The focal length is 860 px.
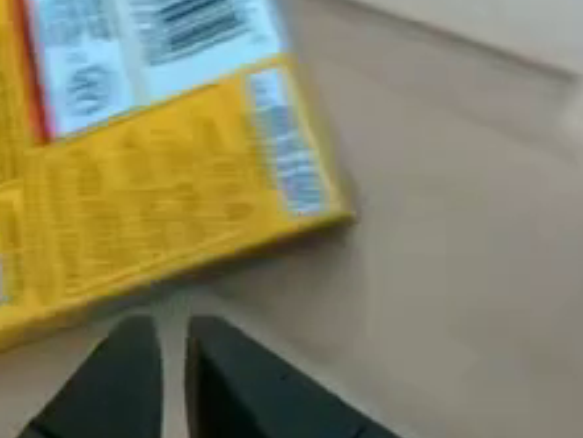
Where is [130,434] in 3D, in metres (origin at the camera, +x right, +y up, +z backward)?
(-0.014, -0.018, -0.072)

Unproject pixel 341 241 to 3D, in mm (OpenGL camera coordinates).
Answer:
(7, -3, -134)

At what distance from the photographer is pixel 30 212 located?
0.132 m

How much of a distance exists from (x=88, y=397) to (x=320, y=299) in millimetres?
56

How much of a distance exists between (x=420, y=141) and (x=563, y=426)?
45 millimetres

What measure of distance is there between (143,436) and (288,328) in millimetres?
57

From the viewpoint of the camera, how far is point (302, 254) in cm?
13.4

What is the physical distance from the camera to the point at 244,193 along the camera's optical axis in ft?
0.415

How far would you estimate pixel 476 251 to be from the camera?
130mm

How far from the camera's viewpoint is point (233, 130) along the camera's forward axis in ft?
0.431

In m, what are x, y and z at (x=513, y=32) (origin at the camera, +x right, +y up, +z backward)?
(0.033, 0.029, -0.143)

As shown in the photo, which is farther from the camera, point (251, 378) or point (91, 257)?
point (91, 257)

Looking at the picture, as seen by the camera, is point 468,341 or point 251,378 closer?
point 251,378

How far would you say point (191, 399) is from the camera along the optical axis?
0.098 meters

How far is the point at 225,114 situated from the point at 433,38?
3.7 centimetres

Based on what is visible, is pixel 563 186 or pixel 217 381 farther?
pixel 563 186

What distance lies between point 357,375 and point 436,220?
0.084 feet

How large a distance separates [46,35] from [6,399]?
0.206 ft

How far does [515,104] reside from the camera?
13.8cm

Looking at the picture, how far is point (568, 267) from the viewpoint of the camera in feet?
0.415

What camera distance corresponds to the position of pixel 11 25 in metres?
0.149
